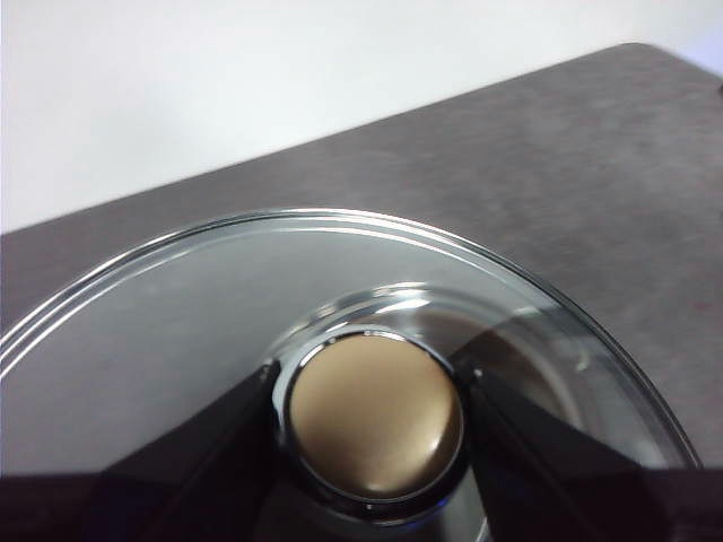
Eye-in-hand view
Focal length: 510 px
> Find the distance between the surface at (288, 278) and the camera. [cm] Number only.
18.6
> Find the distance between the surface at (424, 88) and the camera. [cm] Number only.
82.8
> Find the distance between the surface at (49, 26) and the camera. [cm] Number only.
54.9
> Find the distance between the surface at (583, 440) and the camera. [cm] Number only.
8.7
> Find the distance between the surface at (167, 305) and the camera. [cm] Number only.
17.5
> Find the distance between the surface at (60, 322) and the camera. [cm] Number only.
16.2
